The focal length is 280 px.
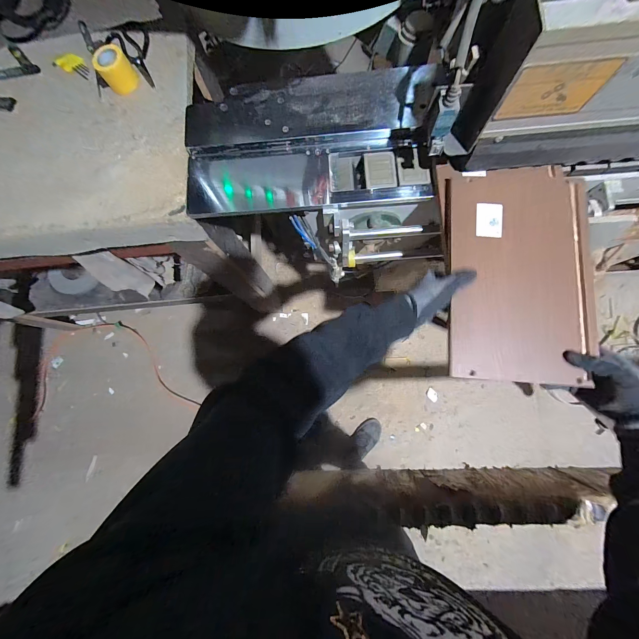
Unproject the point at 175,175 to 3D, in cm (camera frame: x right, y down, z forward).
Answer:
(-29.3, -29.2, 57.7)

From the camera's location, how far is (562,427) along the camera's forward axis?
1183mm

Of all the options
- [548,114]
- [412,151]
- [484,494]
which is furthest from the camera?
[412,151]

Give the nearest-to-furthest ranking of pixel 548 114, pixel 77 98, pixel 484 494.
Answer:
pixel 548 114 < pixel 484 494 < pixel 77 98

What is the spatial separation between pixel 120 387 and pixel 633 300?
8.296 ft

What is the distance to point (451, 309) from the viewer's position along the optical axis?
0.461m

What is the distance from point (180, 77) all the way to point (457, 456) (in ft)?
5.344

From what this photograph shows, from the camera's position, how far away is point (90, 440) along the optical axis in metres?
1.415

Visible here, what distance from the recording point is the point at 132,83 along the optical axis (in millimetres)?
617

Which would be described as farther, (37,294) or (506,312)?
(37,294)

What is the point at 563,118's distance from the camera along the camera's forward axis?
0.401 metres

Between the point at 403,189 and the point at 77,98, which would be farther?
the point at 77,98

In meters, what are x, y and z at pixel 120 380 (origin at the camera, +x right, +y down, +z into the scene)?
(-1.029, 0.317, 1.471)

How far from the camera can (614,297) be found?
4.409 feet

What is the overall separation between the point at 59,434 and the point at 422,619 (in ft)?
5.827

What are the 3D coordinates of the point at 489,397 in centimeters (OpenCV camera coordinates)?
(79.4, 36.4, 132.7)

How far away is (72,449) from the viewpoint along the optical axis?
1.382 m

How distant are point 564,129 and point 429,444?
1.266 meters

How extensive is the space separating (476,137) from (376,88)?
0.238 m

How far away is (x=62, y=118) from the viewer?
2.012ft

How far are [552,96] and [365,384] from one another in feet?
3.890

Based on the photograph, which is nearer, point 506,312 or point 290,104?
point 506,312

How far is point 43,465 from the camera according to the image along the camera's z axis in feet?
4.456
